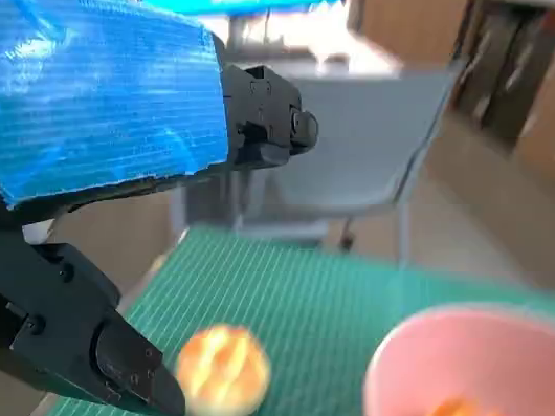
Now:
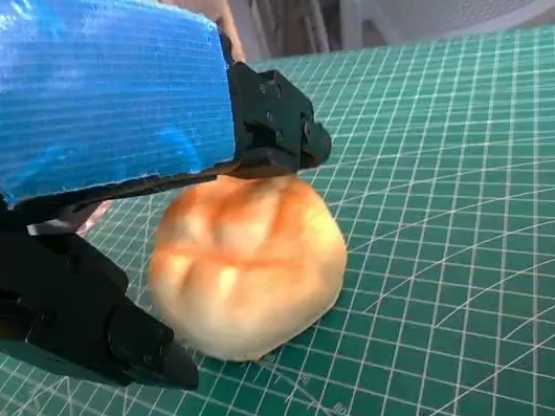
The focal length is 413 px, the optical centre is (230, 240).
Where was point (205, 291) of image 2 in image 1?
[213, 393]
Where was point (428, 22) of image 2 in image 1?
[311, 184]
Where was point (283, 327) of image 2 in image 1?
[243, 411]
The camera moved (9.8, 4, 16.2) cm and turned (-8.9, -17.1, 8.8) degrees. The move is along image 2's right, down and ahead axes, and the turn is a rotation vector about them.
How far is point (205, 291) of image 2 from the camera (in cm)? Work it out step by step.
Match in image 1: (213, 393)
Lens distortion: small
Without the rotation = (213, 393) rotated by (8.9, 17.1, -8.8) degrees = (355, 319)
Disparity in x = 355 - 205 = 150 px
Pixels from centre = 355 - 230 = 125 px
Depth = (focal length * move right - pixels from centre * move ahead) / disparity = (413 * 9.8 - 125 * 16.2) / 150 = (4047.4 - 2025) / 150 = 2022.4 / 150 = 13.5 cm
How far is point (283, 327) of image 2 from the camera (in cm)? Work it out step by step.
Match in image 1: (243, 411)
Lens distortion: small
Without the rotation = (243, 411) rotated by (8.9, 17.1, -8.8) degrees = (389, 334)
Disparity in x = 389 - 283 = 106 px
Pixels from centre = 389 - 230 = 159 px
Depth = (focal length * move right - pixels from centre * move ahead) / disparity = (413 * 9.8 - 159 * 16.2) / 106 = (4047.4 - 2575.8) / 106 = 1471.6 / 106 = 13.9 cm
